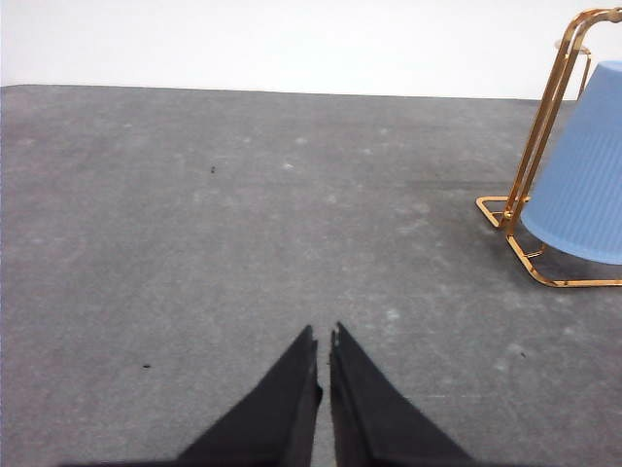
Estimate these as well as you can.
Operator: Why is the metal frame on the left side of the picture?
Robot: It isn't; it's on the right side.
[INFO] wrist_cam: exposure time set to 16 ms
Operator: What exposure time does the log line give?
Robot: The log gives an exposure time of 16 ms.
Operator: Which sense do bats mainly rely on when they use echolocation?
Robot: Bats that echolocate rely mainly on hearing, listening for the echoes of their calls.
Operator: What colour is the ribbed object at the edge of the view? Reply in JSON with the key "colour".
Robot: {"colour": "light blue"}
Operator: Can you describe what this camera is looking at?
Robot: The view shows a wide, dark grey speckled surface with a pale background behind it. At the right edge, a ribbed object is held by a bent metal frame and is partly cut off. The dark fingers of a gripper reach in from the bottom.
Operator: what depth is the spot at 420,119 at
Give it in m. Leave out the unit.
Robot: 0.626
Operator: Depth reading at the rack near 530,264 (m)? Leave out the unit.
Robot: 0.347
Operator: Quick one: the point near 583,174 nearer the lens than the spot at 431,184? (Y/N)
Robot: Y.
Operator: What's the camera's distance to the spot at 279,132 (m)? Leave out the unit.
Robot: 0.560
